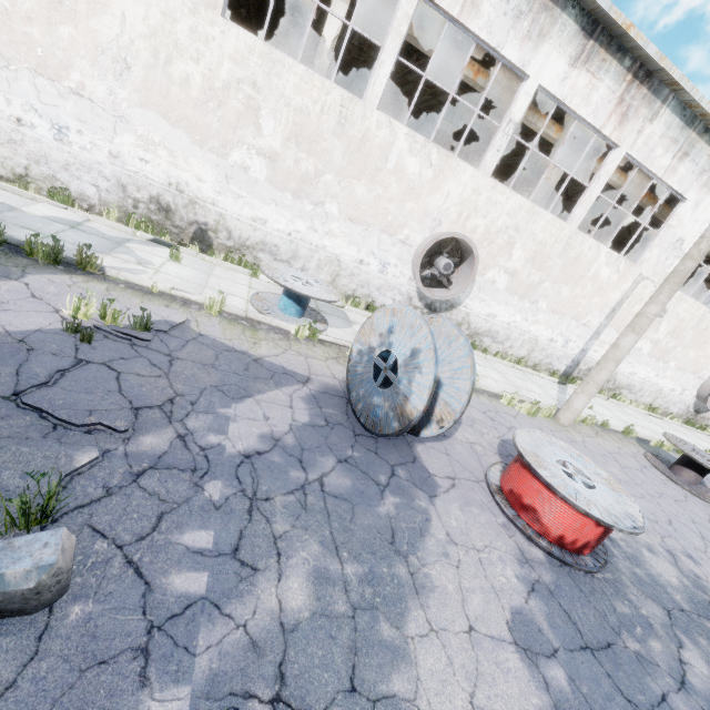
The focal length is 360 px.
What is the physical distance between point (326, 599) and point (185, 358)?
12.8 ft

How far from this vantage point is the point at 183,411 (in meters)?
4.48

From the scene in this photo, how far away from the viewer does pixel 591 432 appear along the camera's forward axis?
1107 centimetres

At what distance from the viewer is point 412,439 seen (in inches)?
244

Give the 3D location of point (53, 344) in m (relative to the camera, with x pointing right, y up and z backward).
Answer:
(-3.86, 0.13, -4.55)

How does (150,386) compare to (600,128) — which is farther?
(600,128)

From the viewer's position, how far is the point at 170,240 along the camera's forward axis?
10102 mm

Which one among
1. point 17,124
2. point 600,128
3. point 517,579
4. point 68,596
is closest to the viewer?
point 68,596

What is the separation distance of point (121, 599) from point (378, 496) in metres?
2.86

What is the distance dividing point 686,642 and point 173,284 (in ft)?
33.6

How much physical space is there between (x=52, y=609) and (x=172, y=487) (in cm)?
122

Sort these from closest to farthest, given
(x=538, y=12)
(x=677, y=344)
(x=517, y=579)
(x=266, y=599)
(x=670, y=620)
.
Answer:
1. (x=266, y=599)
2. (x=517, y=579)
3. (x=670, y=620)
4. (x=538, y=12)
5. (x=677, y=344)

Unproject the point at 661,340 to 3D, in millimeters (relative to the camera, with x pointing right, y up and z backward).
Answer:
(14041, 686, -16250)

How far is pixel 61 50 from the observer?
786 cm

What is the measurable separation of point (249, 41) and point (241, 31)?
0.75ft

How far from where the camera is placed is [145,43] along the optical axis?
8.09 m

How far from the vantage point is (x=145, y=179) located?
366 inches

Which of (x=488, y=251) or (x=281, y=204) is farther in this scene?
(x=488, y=251)

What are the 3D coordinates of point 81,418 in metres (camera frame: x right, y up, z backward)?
(-2.84, -0.66, -3.68)

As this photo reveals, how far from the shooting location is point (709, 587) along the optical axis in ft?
19.9

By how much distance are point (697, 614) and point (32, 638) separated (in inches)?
315

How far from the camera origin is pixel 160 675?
2.32 m
